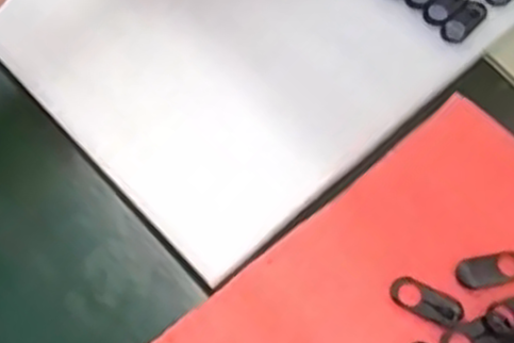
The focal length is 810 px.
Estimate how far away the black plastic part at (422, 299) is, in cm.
34.8
